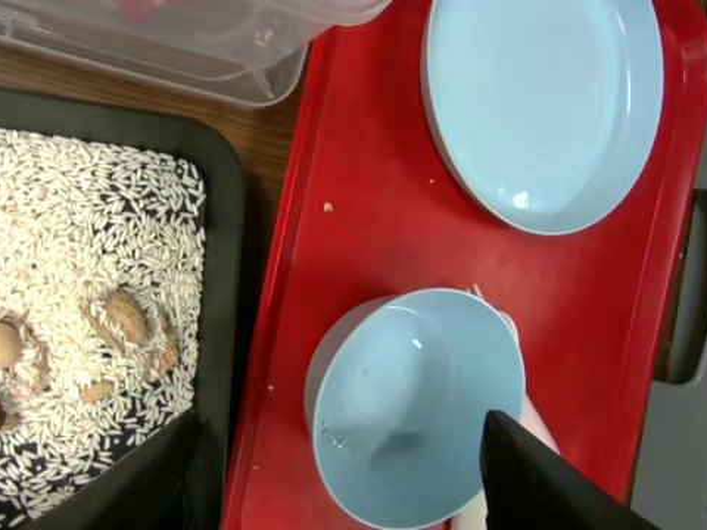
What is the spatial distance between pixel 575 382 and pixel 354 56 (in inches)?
10.26

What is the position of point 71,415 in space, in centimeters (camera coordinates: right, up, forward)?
(-12.2, -6.5, 20.3)

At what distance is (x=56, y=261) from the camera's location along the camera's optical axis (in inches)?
7.63

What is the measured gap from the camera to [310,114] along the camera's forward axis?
23.1cm

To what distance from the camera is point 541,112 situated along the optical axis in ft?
0.971

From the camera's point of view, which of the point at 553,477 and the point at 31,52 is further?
the point at 31,52

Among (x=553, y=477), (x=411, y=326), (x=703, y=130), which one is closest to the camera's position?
(x=553, y=477)

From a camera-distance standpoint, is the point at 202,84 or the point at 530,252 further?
the point at 530,252

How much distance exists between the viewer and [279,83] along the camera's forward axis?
22.2cm

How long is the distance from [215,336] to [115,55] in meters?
0.127

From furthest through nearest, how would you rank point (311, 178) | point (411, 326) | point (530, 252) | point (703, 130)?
point (703, 130), point (530, 252), point (411, 326), point (311, 178)

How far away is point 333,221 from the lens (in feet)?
0.812

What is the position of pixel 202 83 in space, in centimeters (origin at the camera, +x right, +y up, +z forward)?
(-6.7, 8.1, 21.2)

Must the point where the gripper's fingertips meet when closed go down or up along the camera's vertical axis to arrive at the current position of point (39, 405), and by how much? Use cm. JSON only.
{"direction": "down", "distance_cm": 2.5}

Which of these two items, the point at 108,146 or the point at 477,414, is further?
the point at 477,414

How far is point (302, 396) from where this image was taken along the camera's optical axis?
250 millimetres

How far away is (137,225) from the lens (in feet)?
0.684

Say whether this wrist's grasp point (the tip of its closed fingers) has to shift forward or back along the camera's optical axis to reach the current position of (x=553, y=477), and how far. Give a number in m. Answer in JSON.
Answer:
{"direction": "back", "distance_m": 0.029}

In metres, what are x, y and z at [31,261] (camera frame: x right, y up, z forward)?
(-0.130, 0.001, 0.190)

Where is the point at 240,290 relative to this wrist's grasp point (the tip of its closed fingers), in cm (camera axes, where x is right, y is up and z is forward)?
(-5.2, 2.2, 13.3)

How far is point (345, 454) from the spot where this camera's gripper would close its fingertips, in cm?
17.6

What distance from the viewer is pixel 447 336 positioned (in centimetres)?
26.8

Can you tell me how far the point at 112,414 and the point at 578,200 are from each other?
0.291 m

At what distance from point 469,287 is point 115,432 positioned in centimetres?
20.2

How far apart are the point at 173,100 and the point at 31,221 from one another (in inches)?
3.05

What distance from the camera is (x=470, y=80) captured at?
27.1 centimetres

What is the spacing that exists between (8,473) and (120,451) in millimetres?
43
